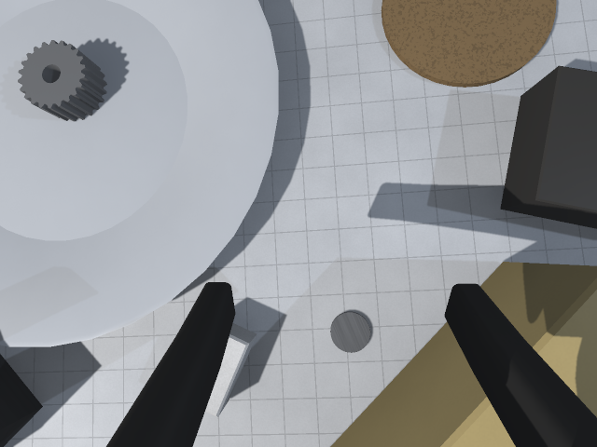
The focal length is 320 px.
Q1. In this image, which is closer: the block at (448, 384) or the coaster at (466, 37)? Tell me briefly.
A1. The block is nearer.

Q2. Quick one: depth of point (352, 275)? Tell me briefly.
A2. Point (352, 275) sits about 17.2 cm away.

Q3. how far is it the coin at (350, 331) to point (444, 264)
Tell me briefly.
A3. About 6.1 cm, straight-line.

Q4. Work out how far the gear at (72, 85) is from the plate at (129, 163). Tell me briefly.
A4. ~4.8 cm

Q5. I'd like to know the distance between the coaster at (466, 37) and the block at (448, 384). Tell me briefly.
A5. Best guess: 17.6 cm.

Q6. At what distance from the camera does the plate at (129, 163) appear? Tell me briefly.
A6. It's roughly 18.4 cm from the lens.

